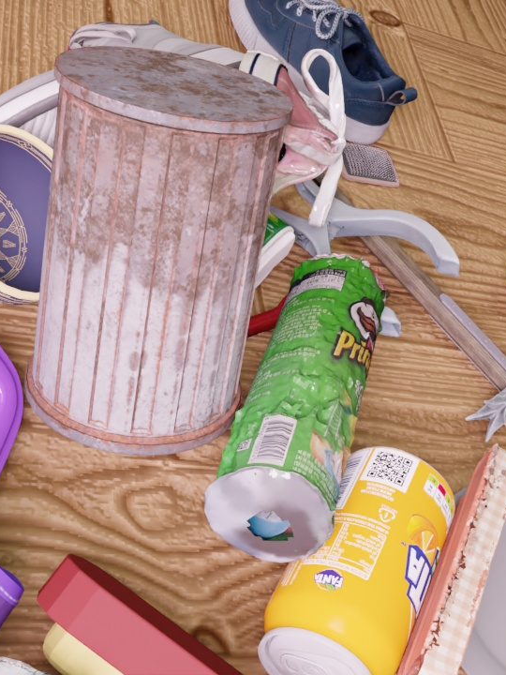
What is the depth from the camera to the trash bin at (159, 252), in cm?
49.1
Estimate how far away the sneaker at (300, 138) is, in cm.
64.4
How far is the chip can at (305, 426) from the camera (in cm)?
53.6
